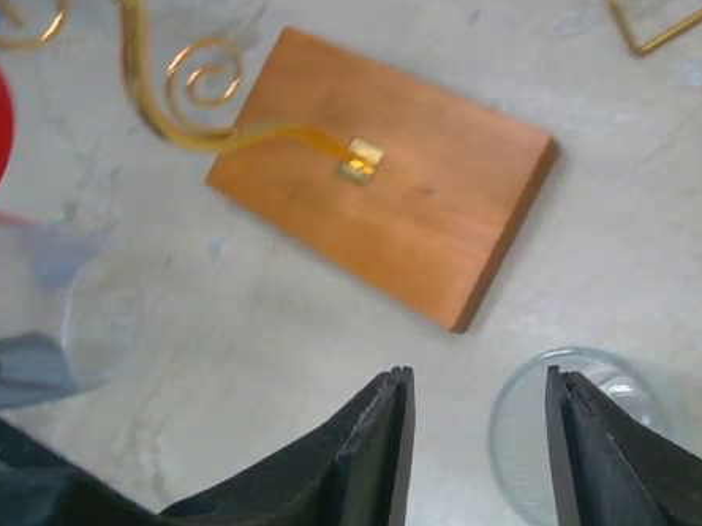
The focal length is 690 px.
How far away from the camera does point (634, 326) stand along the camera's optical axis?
1.093 feet

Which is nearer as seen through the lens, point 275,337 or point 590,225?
point 590,225

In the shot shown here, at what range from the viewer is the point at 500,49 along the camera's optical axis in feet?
1.32

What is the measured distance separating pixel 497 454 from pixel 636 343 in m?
0.09

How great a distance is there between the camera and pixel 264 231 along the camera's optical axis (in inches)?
18.78

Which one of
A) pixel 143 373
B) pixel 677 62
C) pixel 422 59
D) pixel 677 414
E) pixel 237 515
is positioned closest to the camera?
pixel 237 515

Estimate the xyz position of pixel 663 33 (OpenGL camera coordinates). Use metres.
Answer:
(0.169, 0.126, -0.347)

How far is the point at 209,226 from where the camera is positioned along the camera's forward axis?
505 millimetres

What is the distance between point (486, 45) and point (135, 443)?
354 mm

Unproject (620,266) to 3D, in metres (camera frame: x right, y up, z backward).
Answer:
(0.141, -0.002, -0.342)

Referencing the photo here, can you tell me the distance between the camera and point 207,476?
46.8cm

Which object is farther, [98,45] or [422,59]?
[98,45]

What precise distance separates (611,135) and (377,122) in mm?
140

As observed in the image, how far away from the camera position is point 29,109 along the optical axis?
0.64m

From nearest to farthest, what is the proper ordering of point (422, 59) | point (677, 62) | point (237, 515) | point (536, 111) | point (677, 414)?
1. point (237, 515)
2. point (677, 414)
3. point (677, 62)
4. point (536, 111)
5. point (422, 59)

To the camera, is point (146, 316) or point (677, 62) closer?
point (677, 62)

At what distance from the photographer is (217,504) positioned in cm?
7.6

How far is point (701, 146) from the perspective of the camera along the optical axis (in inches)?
12.94

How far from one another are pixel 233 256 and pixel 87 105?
0.21m

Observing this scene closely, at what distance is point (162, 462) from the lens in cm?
49.0

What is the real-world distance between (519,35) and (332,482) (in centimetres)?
36.8

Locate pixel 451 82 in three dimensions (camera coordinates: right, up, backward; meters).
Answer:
(0.062, 0.111, -0.418)

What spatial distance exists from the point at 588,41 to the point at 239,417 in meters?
0.32
